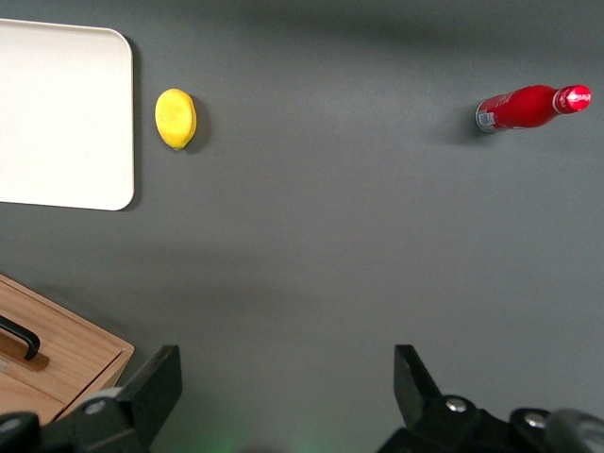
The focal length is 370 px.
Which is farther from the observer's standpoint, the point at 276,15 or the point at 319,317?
the point at 319,317

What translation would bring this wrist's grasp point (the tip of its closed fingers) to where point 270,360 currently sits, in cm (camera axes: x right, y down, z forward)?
(-5.4, 18.4, 49.1)

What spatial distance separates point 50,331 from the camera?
1.837 feet

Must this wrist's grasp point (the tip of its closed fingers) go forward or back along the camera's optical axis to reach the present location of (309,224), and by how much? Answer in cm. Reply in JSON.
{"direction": "forward", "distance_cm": 44.2}

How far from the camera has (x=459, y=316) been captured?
2.080 feet

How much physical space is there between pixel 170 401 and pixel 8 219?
0.633 m

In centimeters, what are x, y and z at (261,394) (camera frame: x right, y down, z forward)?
(-8.1, 30.7, 66.0)

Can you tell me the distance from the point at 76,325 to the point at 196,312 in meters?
0.197

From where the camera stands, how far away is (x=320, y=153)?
0.574 metres

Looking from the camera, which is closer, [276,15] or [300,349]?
[276,15]

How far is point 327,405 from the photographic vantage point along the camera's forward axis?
666 millimetres

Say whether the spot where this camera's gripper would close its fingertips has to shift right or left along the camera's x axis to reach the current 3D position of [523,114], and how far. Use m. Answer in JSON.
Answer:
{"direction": "right", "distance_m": 0.278}

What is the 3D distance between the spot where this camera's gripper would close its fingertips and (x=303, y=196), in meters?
0.444

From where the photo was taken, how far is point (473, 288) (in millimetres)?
624

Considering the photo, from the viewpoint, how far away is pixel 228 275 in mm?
612

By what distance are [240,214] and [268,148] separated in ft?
0.379

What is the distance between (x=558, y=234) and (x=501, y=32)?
13.33 inches

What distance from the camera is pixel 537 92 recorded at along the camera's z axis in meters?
0.429

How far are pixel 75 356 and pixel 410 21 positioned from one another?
71.2cm

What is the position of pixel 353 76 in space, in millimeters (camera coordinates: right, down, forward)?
(72, -229, 552)

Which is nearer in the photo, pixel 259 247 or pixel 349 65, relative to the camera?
pixel 349 65

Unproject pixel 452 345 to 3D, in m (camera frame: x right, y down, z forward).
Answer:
(0.261, 0.213, 0.645)

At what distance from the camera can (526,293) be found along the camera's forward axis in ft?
2.057

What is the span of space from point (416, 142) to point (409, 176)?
0.056 metres

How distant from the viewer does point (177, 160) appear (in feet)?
1.879
